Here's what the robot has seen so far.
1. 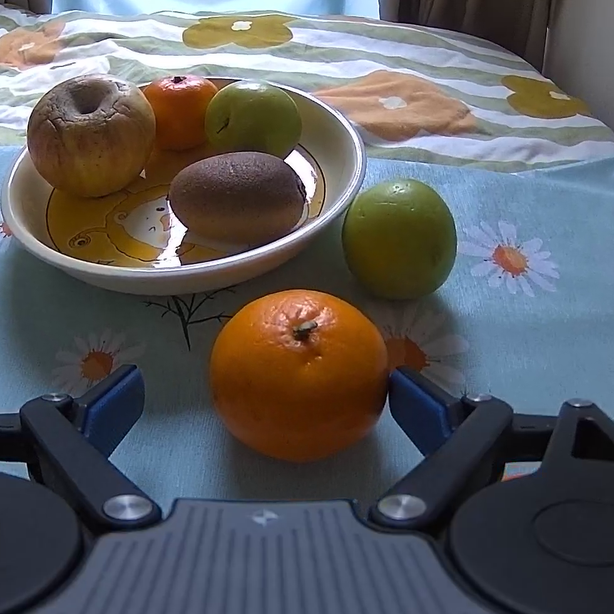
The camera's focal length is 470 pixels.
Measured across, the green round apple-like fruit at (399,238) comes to 0.051 m.
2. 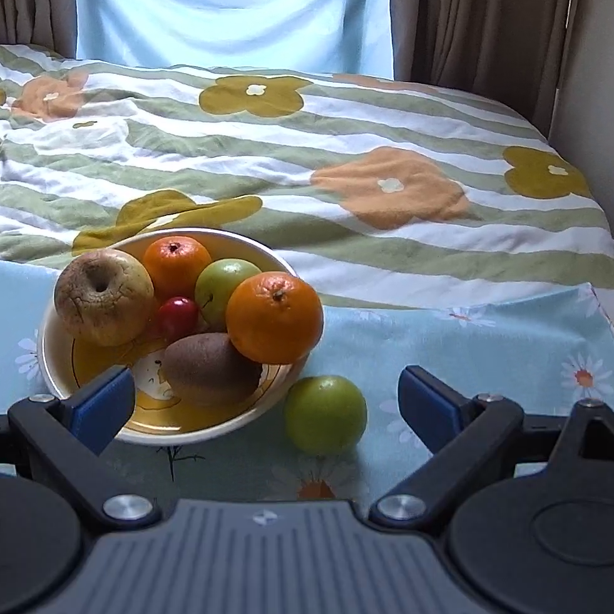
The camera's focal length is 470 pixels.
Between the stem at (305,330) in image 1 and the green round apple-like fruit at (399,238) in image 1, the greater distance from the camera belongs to the green round apple-like fruit.
